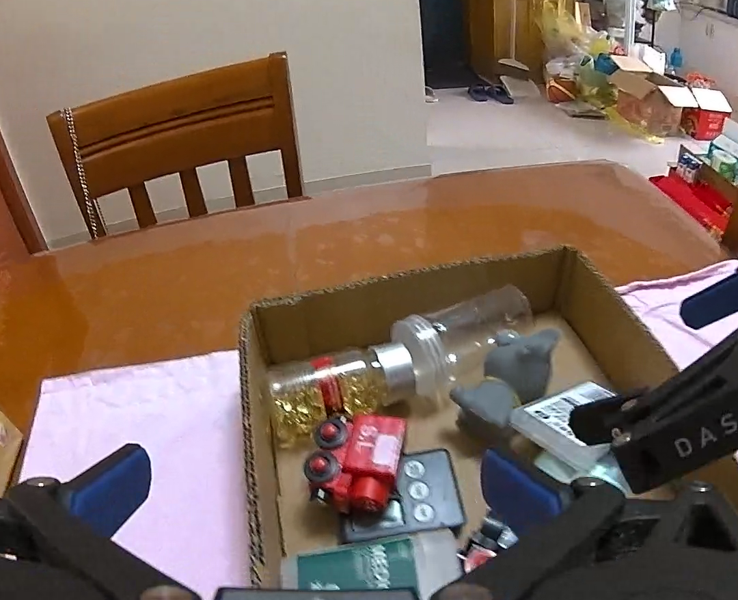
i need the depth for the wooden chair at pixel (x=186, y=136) 72.4 centimeters.
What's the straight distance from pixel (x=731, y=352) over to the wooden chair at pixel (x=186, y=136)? 76.1 centimeters.
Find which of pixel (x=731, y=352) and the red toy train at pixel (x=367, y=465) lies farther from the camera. The red toy train at pixel (x=367, y=465).
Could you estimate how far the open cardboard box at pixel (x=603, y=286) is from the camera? 33.4 centimeters.
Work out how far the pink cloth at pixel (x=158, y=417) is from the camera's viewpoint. 34.9 centimeters.
